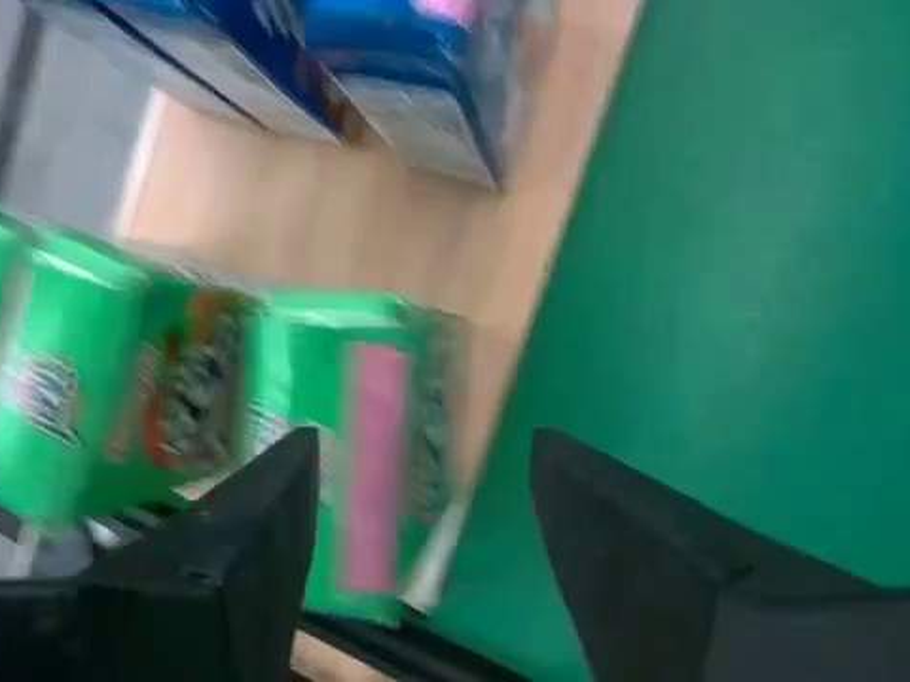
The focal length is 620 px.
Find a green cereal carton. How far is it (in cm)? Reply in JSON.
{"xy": [351, 349], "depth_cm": 13.6}
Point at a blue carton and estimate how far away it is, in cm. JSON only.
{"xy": [228, 38], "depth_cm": 16.6}
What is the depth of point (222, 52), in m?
0.178
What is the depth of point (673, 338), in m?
0.266
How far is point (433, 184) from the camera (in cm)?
25.2
